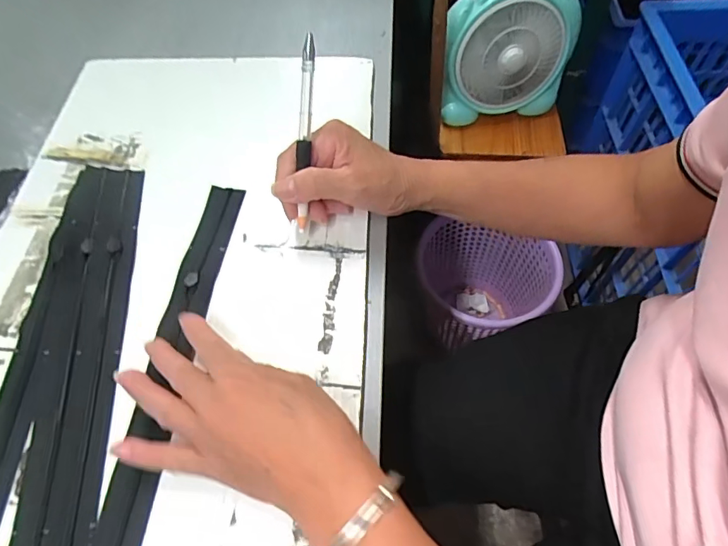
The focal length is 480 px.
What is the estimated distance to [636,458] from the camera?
0.320 metres

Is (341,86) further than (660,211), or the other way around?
(341,86)

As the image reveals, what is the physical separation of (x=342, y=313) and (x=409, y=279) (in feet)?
3.260

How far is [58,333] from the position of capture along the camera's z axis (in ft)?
1.161

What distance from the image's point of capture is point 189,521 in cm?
29.8

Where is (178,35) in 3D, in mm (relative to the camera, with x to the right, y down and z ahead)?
(-403, -517, 1053)

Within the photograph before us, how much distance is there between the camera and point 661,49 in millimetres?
836

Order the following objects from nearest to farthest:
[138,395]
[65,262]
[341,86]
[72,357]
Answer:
[138,395] < [72,357] < [65,262] < [341,86]

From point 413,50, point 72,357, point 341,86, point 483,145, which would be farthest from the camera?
point 413,50

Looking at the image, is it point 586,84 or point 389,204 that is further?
point 586,84

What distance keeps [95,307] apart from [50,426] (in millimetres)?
90

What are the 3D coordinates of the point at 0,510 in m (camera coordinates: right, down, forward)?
(-0.227, 0.148, 0.302)

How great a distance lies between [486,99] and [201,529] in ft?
2.644

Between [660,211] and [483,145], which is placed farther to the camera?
[483,145]

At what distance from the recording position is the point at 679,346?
0.321m

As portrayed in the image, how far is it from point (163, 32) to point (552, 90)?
81.3 cm

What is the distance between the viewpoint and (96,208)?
0.410 metres

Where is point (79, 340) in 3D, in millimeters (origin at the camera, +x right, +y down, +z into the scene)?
(-208, 50, 355)

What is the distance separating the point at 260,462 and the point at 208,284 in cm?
16.4

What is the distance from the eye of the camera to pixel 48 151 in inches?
18.08

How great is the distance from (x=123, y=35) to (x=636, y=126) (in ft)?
3.519

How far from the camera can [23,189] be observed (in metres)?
0.437

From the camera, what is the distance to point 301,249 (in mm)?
397
